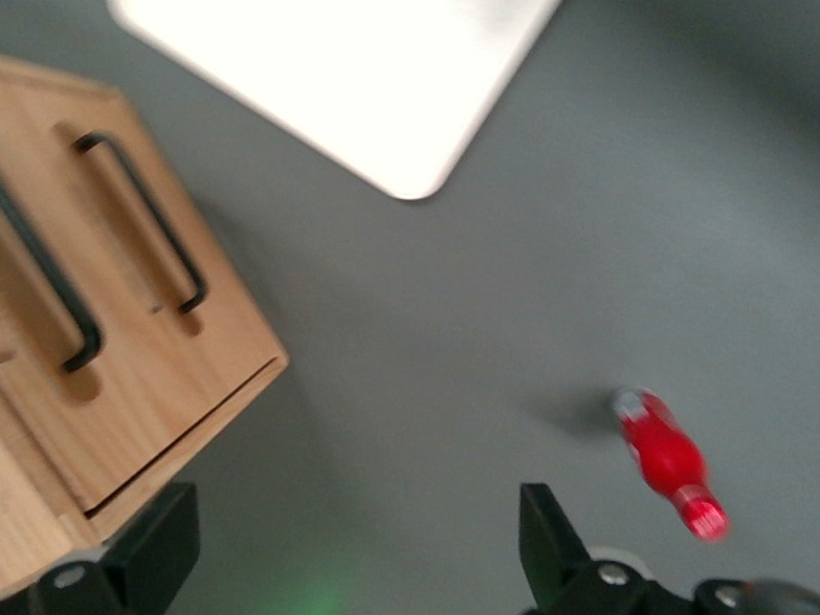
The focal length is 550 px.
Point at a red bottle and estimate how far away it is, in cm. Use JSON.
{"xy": [668, 458], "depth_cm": 44.6}
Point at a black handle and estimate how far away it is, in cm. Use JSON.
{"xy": [73, 301], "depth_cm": 32.3}
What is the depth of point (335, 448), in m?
0.63
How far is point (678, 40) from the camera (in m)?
0.48
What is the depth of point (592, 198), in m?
0.52
